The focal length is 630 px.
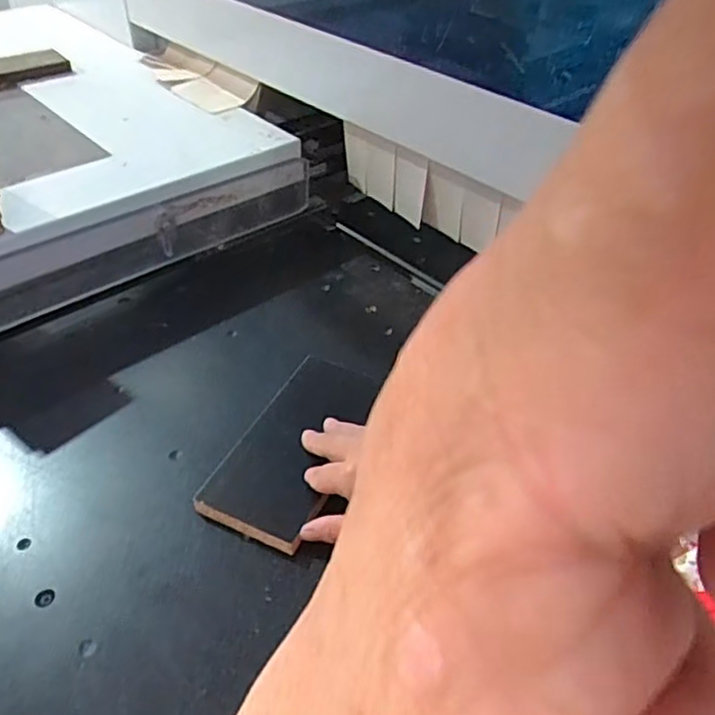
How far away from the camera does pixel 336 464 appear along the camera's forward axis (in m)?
0.473

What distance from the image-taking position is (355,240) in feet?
2.823

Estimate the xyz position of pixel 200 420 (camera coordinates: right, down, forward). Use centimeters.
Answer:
(-14.4, 5.7, 57.7)

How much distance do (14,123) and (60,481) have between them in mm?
539

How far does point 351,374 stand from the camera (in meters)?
0.625

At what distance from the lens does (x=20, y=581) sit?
459 mm

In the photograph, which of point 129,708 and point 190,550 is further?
point 190,550

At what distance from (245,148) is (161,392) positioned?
344 millimetres

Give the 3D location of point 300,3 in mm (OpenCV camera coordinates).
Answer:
(-139, -867, 1541)

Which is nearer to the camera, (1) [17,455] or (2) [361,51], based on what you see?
(1) [17,455]

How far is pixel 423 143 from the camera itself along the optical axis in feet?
2.093

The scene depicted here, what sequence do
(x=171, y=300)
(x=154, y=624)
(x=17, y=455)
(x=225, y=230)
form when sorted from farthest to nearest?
(x=225, y=230) → (x=171, y=300) → (x=17, y=455) → (x=154, y=624)

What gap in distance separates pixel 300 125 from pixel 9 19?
549 millimetres

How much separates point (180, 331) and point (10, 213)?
21.6 cm

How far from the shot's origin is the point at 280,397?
23.37 inches

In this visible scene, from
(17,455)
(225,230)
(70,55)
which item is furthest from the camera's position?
(70,55)

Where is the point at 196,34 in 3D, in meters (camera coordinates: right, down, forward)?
(-0.232, -0.465, 0.906)

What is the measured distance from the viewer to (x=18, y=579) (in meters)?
0.461

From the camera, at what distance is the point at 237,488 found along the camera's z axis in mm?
509

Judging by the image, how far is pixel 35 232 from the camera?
0.615 m

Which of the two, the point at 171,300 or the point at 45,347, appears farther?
the point at 171,300

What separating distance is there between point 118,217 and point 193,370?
7.37 inches

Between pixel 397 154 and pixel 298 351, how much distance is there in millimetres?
285
